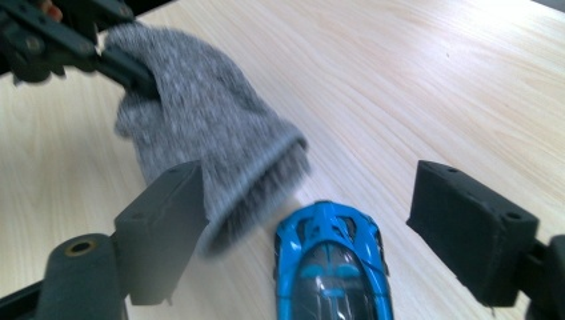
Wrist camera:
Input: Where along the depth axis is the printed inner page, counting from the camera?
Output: not found
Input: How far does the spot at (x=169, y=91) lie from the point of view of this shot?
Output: 16.7 cm
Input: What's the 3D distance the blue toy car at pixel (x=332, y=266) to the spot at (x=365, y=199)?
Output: 6.5 cm
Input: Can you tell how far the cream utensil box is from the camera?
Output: cream utensil box not found
